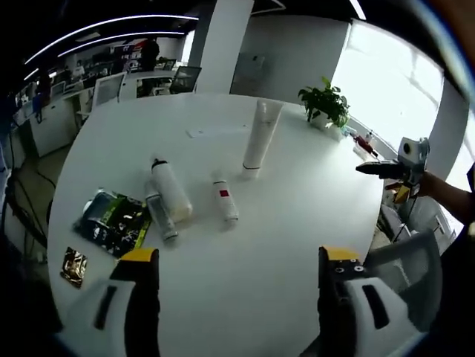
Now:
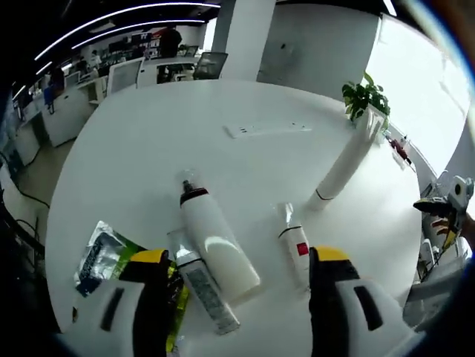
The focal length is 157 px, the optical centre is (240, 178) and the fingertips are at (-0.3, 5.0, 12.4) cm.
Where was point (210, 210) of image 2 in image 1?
[166, 171]
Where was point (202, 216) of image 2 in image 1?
[162, 174]
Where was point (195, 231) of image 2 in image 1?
[157, 181]
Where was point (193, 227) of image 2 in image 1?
[156, 179]
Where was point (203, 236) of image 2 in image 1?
[161, 184]
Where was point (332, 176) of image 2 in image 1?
[247, 148]
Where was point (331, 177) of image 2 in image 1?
[247, 149]
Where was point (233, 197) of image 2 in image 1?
[185, 170]
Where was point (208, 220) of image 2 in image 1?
[165, 176]
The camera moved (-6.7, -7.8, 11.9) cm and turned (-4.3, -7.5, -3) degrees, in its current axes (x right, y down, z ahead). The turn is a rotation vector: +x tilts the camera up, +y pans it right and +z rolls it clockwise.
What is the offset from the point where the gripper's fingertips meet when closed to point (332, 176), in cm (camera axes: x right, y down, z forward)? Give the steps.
Match in image 1: (247, 148)
Lens distortion: too large to triangulate
Estimated depth ≈ 19.3 cm
Right of the camera ≈ 13.0 cm
Down from the camera ≈ -0.3 cm
From the fingertips = (right, down, depth) − fingertips = (13.0, -0.3, 19.3) − (-0.3, 5.0, 12.4) = (13.3, -5.3, 6.9) cm
If I closed now, would that point be between the fingertips? no
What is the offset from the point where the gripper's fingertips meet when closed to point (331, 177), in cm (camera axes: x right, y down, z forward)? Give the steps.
Match in image 1: (247, 149)
Lens distortion: too large to triangulate
Estimated depth ≈ 19.5 cm
Right of the camera ≈ 12.9 cm
Down from the camera ≈ -0.2 cm
From the fingertips = (right, down, depth) − fingertips = (12.9, -0.2, 19.5) − (-0.3, 5.0, 12.4) = (13.2, -5.2, 7.1) cm
If I closed now, would that point be between the fingertips? no
